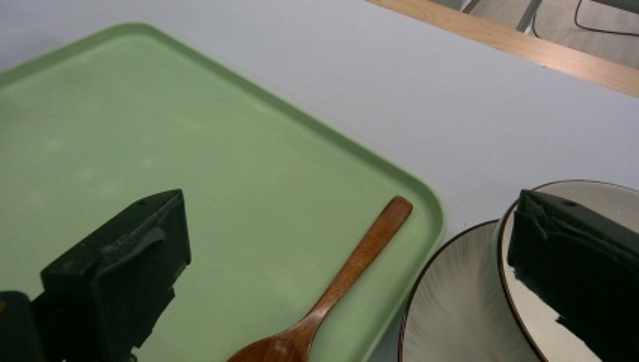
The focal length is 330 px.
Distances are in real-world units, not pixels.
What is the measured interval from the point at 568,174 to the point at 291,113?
0.748ft

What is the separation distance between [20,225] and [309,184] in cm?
19.3

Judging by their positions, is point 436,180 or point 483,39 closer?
point 436,180

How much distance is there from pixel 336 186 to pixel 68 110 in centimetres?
23.8

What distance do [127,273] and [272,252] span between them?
148 millimetres

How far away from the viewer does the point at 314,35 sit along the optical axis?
0.364 metres

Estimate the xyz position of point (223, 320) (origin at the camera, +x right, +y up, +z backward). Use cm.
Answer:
(-5.3, -7.8, -18.3)

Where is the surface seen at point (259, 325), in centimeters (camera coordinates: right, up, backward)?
(-3.3, -8.0, -18.2)

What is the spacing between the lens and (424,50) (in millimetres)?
353

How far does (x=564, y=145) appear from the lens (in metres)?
0.276

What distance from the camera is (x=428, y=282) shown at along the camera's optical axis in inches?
6.85

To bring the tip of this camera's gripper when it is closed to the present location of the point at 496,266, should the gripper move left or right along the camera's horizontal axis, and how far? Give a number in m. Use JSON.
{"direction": "right", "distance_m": 0.065}

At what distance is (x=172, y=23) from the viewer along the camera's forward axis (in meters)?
0.370

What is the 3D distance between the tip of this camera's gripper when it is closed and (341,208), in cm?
11.7

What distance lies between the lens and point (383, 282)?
0.198 m

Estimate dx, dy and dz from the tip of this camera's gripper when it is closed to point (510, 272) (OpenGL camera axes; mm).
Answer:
(68, -30, -18)

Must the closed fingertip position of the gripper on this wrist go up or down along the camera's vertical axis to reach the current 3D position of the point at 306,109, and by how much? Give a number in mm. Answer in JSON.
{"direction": "up", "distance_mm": 70}

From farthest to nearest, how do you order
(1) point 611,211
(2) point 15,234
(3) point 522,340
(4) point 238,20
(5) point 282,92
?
1. (4) point 238,20
2. (5) point 282,92
3. (2) point 15,234
4. (1) point 611,211
5. (3) point 522,340

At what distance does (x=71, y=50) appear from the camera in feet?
1.047

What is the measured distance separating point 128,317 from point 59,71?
34.7 centimetres

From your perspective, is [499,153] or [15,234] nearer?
[15,234]

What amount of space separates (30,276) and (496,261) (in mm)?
253

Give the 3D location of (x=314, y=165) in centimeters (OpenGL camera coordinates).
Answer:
(-0.4, 1.2, -25.1)

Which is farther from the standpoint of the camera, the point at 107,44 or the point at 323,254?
the point at 107,44

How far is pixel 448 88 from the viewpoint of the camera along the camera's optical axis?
31.6cm

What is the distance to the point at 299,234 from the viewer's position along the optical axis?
8.51 inches

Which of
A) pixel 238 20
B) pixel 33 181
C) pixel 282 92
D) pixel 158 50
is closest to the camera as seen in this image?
pixel 33 181
